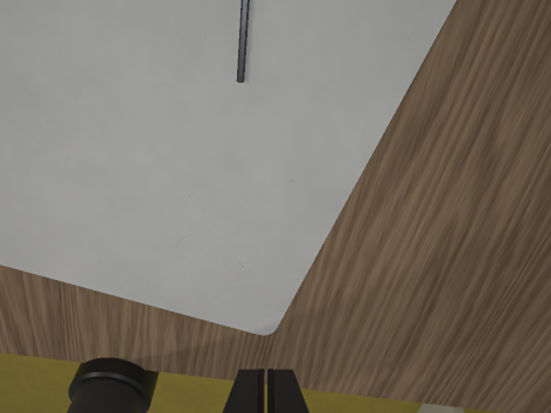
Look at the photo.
Operator: Which has the larger depth value, the point at (223, 109) or the point at (37, 275)?
[1] the point at (37, 275) [2] the point at (223, 109)
Robot: 1
Operator: From where this photo was taken, how far away is the hex key at pixel (244, 11)?
[1] 54.5 centimeters [2] 106.6 centimeters [3] 27.9 centimeters [4] 14.3 centimeters
Robot: 3
Operator: camera to the point at (318, 56) distance pls
[1] 29.8 centimeters [2] 57.8 centimeters
Robot: 1
